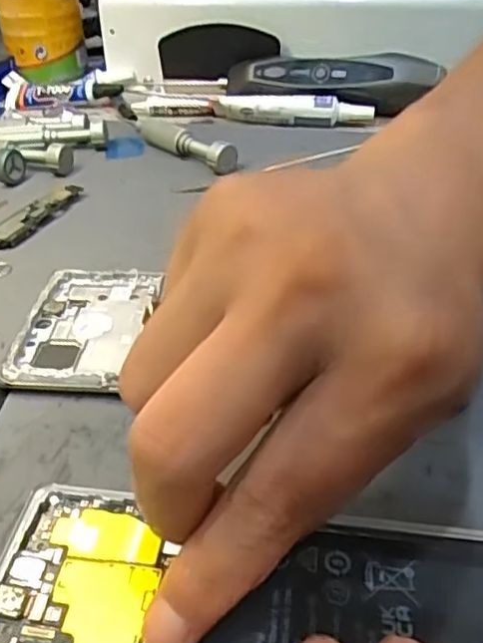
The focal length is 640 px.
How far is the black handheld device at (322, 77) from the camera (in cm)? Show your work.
Opposite edges: (228, 78), (443, 78)
True size across the line of sight ≈ 14.5 cm
Size in the image = 443 - 228 = 215 px
Distance = focal length · true size / size in the image = 640 · 14.5 / 215 = 43.2 cm
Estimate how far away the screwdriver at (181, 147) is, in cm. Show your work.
Opposite edges: (134, 125), (238, 163)
True size across the line of sight ≈ 6.6 cm
Size in the image = √((238 - 134)² + (163 - 125)²) = 111 px
Distance = focal length · true size / size in the image = 640 · 6.6 / 111 = 38.1 cm
